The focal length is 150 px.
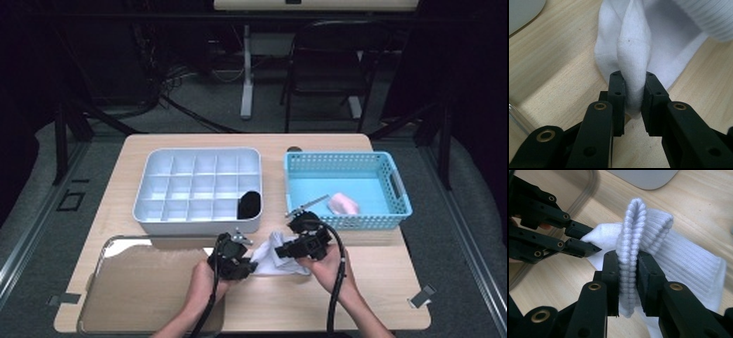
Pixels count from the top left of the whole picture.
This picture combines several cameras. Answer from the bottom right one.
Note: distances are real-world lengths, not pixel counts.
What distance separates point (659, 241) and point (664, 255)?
37 millimetres

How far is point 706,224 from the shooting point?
0.163 meters

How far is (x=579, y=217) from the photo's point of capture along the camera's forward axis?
0.208 m

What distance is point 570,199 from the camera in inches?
8.55

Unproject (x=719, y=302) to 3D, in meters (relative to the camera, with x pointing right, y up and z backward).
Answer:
(0.085, -0.042, -0.136)

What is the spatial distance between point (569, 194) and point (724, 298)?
224 mm

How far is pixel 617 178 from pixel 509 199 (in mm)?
134

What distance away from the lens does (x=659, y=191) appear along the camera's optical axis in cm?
18.4

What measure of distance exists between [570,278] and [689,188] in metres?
0.177

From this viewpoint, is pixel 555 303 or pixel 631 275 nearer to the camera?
pixel 631 275

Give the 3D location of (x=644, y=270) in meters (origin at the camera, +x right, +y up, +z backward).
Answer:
(0.012, -0.009, -0.083)

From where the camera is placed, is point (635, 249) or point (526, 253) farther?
point (526, 253)

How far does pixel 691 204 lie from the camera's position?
17.2 centimetres

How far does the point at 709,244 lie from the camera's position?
0.159 m

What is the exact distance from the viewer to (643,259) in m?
0.091

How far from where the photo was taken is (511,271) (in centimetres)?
21.5

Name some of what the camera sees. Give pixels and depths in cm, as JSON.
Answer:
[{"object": "ribbed cuff", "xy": [632, 240], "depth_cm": 9.8}]

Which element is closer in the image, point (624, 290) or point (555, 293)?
point (624, 290)
